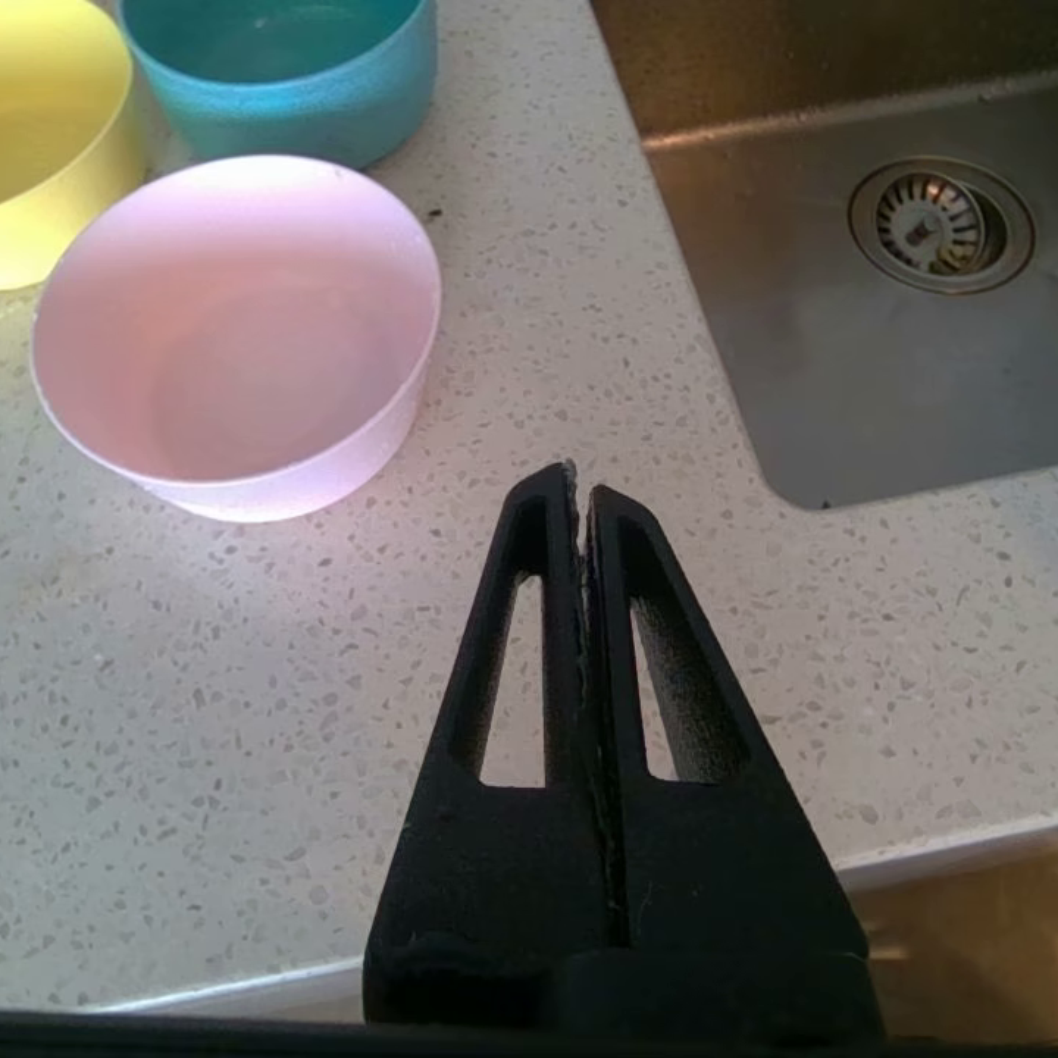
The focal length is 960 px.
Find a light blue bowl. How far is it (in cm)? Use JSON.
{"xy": [303, 46], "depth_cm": 37.2}
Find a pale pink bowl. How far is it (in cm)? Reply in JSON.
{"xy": [244, 291], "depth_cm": 31.7}
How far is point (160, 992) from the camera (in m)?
0.238
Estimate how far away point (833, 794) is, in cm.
24.9
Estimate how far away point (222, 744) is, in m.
0.266
